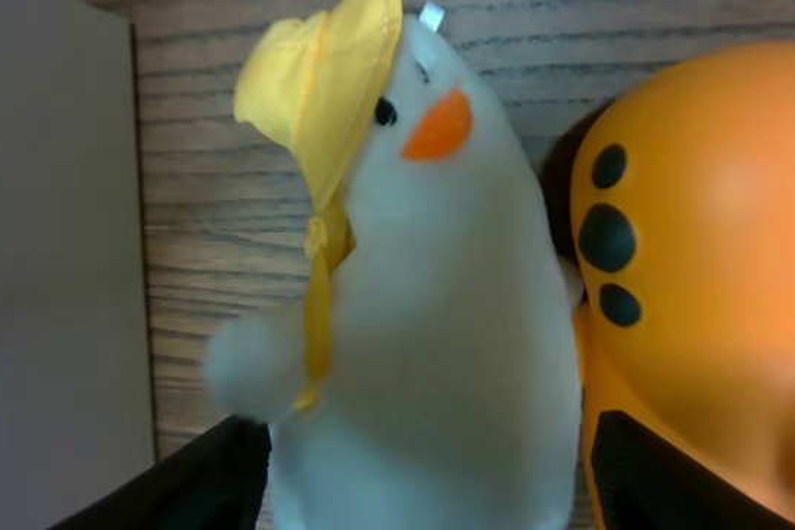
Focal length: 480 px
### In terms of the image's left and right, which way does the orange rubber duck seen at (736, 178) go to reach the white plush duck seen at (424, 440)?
left

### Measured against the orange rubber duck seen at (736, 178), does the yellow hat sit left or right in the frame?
left

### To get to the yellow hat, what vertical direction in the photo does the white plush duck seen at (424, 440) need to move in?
up

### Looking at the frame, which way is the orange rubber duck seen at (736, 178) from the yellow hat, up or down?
down

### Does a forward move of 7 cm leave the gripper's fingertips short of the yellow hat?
no

